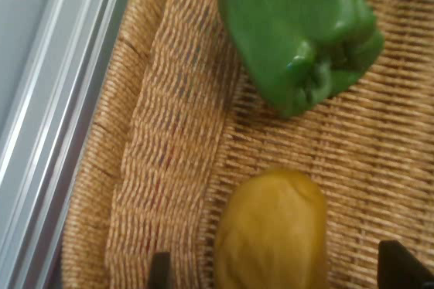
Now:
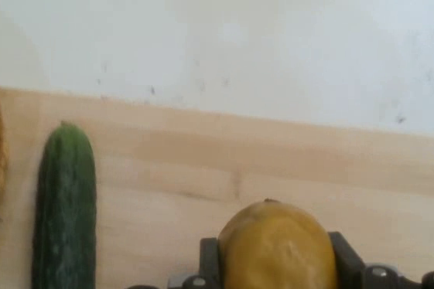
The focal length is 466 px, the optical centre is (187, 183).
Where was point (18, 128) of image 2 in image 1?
out of view
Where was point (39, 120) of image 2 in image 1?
out of view
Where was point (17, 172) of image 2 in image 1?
out of view
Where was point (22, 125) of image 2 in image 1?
out of view
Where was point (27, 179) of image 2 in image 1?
out of view
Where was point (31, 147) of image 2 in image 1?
out of view
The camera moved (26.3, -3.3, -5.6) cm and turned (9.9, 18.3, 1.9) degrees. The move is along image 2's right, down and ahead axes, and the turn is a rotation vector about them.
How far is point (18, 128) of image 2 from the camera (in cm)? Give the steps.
In image 1: out of view, so can't triangulate
Depth by eye ~ 34.6 cm
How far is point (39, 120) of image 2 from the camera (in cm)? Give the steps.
In image 1: out of view, so can't triangulate
Depth by eye ~ 34.9 cm
